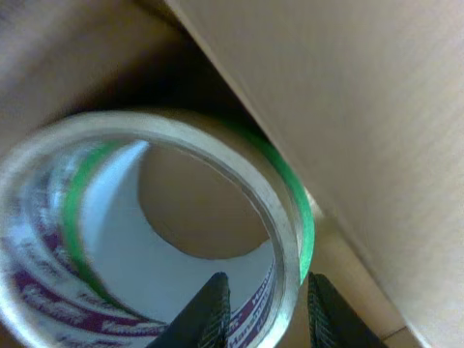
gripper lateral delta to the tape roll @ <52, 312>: 0.077 metres left
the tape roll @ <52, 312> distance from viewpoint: 0.110 metres
